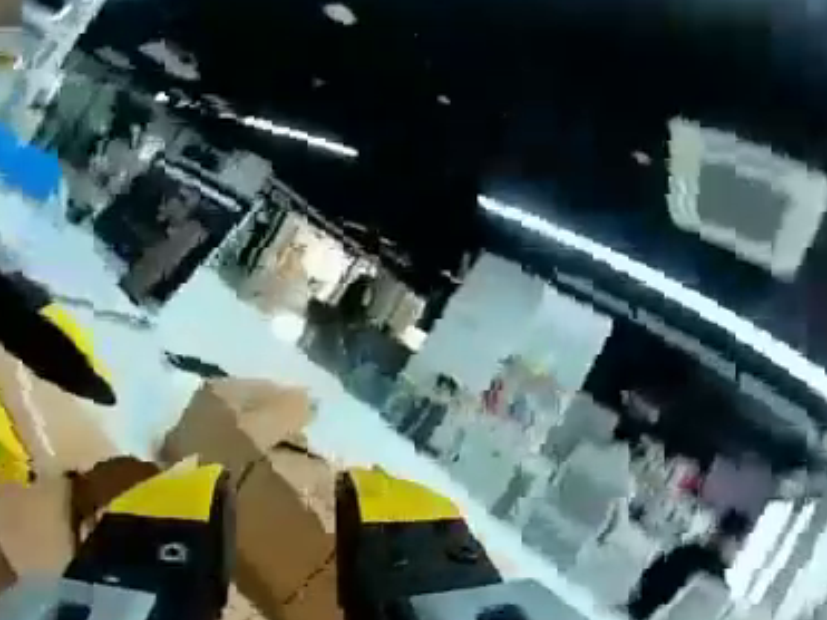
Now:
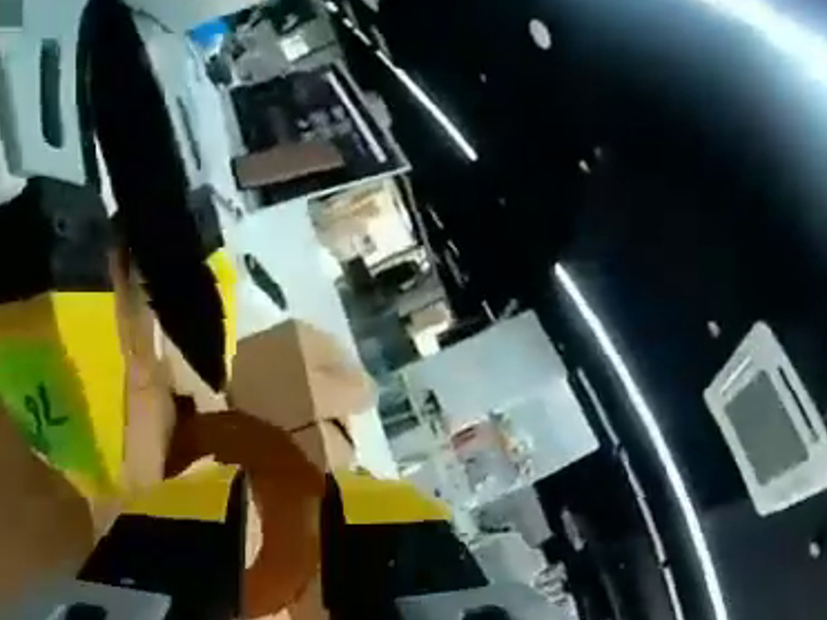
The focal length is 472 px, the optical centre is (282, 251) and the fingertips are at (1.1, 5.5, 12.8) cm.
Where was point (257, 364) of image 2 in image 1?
[195, 431]
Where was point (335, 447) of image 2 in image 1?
[297, 469]
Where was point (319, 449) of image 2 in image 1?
[278, 478]
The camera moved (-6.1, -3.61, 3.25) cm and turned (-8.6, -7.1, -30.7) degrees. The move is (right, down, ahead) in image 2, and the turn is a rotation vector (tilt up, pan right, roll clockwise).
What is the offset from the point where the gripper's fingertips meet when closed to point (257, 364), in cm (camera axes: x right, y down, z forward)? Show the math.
In image 1: (195, 431)
Lens distortion: too large to triangulate
Depth ≈ 37.3 cm
Right of the camera ≈ -2.0 cm
Down from the camera ≈ 9.2 cm
From the fingertips = (right, down, depth) − fingertips = (-2.0, 9.2, 37.3) − (1.1, 5.5, 12.8) = (-3.1, 3.7, 24.5) cm
Would the fingertips close on that exact spot? no
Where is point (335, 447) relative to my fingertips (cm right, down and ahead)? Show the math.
In image 1: (297, 469)
Lens distortion: too large to triangulate
Depth ≈ 32.5 cm
Right of the camera ≈ 3.9 cm
Down from the camera ≈ 14.5 cm
From the fingertips = (right, down, depth) − fingertips = (3.9, 14.5, 32.5) − (1.1, 5.5, 12.8) = (2.8, 9.0, 19.7) cm
Would the fingertips close on that exact spot? no
